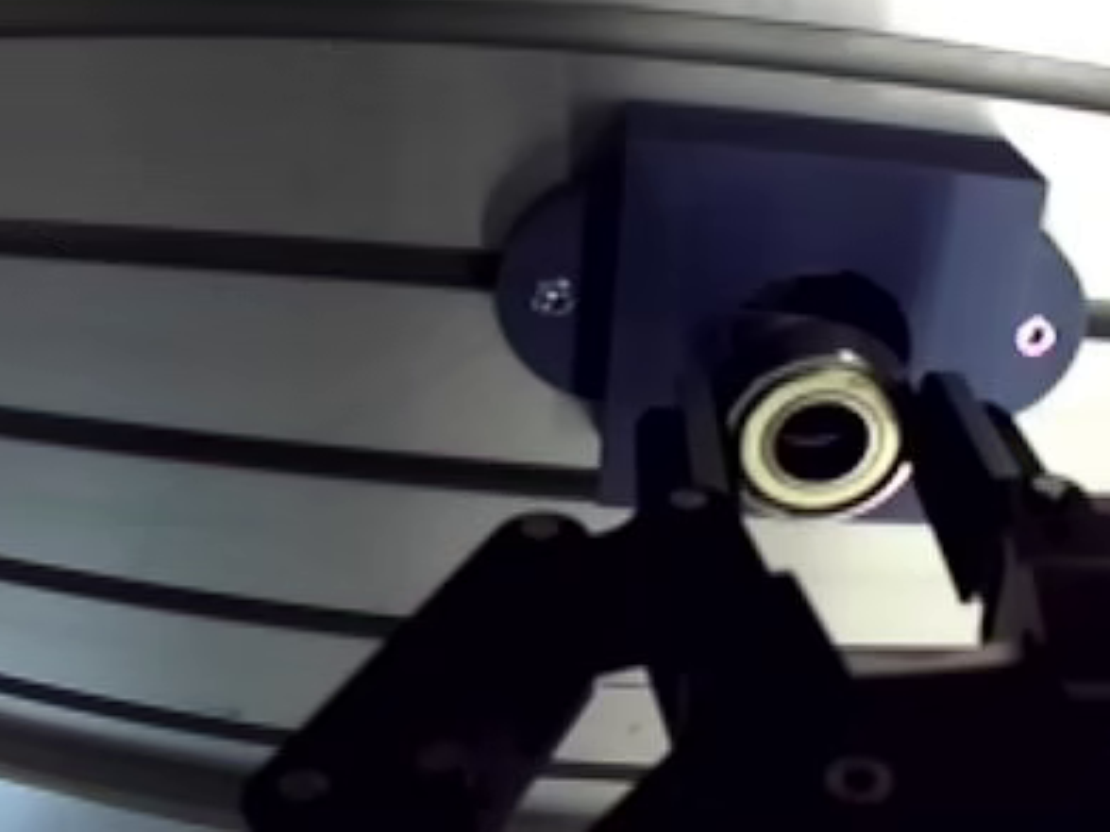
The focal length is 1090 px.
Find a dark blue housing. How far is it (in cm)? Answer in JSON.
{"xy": [811, 222], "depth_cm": 18.3}
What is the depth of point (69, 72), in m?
0.196
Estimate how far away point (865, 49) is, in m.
0.200
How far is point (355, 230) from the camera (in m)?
0.211
